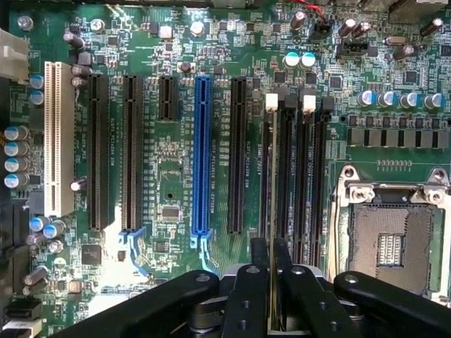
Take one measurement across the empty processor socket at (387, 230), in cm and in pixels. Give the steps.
True size ≈ 7.1 cm
Endpoints: (330, 227), (443, 234)
Size in pixels = sqrt((443 - 330)^2 + (234 - 227)^2) = 113 px
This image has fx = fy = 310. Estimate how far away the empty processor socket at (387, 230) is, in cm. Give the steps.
Depth = focal length * true size / size in pixels = 310 * 7.1 / 113 = 19.5 cm
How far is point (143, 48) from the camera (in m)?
0.182
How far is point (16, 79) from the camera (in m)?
0.174
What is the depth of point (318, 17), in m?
0.181
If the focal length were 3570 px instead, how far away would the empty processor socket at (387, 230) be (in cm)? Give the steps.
Depth = focal length * true size / size in pixels = 3570 * 7.1 / 113 = 224.3 cm
